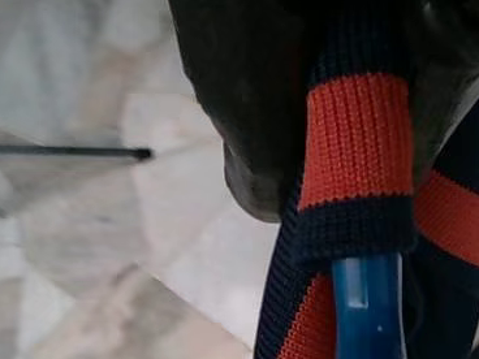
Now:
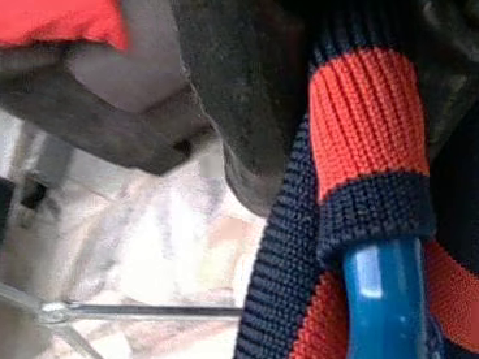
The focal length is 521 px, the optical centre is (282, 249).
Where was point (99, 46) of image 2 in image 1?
out of view
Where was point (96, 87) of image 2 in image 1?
out of view
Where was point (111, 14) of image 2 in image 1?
out of view
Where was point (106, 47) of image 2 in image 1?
out of view
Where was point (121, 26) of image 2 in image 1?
out of view
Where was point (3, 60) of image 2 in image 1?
out of view
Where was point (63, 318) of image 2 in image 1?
out of view
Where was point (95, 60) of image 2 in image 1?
out of view
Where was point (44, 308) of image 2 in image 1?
out of view
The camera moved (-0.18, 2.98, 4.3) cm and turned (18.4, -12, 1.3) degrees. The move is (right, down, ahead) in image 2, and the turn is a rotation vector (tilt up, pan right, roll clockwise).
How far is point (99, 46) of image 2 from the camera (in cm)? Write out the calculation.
Same point in image 1: out of view, so can't triangulate
Depth by eye: about 99.8 cm
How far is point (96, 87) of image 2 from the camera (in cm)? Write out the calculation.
Same point in image 1: out of view, so can't triangulate
Depth by eye: about 107.3 cm
